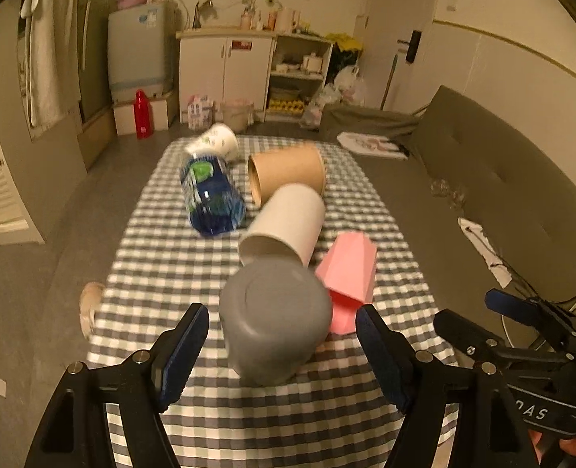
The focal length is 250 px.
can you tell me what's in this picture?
a black gripper reaches over a black and white checked cloth with several cups lying or standing on it, in a room with a grey sofa and white cabinets behind.

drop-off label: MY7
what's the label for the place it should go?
MY7

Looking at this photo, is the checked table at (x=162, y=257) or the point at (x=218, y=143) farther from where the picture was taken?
point at (x=218, y=143)

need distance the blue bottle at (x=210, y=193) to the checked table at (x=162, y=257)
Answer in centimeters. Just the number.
9.3

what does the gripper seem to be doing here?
picking up or arranging cups

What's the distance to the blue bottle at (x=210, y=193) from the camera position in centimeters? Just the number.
25.5

